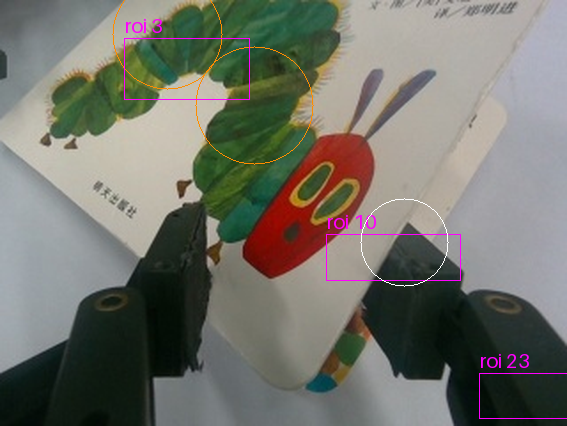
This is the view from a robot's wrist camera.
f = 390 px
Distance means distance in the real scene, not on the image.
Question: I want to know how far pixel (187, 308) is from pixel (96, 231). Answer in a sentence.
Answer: Pixel (96, 231) lies at a distance from pixel (187, 308) of about 100 millimeters.

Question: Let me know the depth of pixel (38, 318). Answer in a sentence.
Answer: In camera coordinates, pixel (38, 318) has a depth of 137 millimeters.

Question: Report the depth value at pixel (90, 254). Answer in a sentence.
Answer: Pixel (90, 254) appears at a camera distance of 148 millimeters.

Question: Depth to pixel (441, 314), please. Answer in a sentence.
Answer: The camera sees pixel (441, 314) at a depth of 74 millimeters.

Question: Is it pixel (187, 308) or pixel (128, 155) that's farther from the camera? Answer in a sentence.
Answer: For pixel (187, 308) versus pixel (128, 155), the deeper object is pixel (128, 155).

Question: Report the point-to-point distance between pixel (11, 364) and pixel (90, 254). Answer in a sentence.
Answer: distance from pixel (11, 364) to pixel (90, 254) is roughly 47 millimeters

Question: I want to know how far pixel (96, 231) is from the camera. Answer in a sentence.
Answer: In this image, the depth of pixel (96, 231) is roughly 152 millimeters.

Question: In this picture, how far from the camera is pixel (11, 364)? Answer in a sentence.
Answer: Pixel (11, 364) appears at a camera distance of 130 millimeters.

